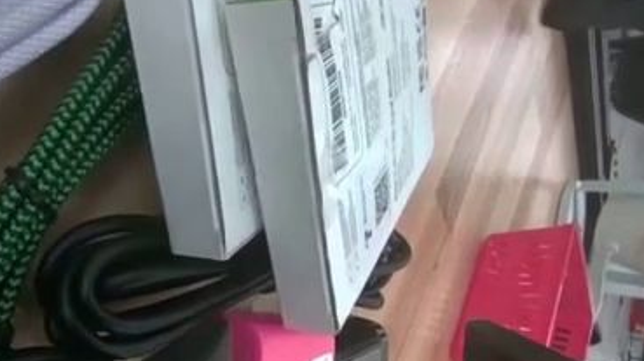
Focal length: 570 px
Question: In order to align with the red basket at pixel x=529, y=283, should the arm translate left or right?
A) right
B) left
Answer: A

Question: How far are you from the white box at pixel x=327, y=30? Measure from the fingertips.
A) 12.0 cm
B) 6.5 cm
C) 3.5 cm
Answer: B

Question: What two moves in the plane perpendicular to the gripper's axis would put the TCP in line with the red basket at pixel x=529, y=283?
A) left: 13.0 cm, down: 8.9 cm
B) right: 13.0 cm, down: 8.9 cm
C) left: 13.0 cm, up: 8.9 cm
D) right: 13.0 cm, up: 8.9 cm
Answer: B

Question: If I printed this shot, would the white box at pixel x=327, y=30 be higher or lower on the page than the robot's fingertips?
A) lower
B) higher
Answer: B

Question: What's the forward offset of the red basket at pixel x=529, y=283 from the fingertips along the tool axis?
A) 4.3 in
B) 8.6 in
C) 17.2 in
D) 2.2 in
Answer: B

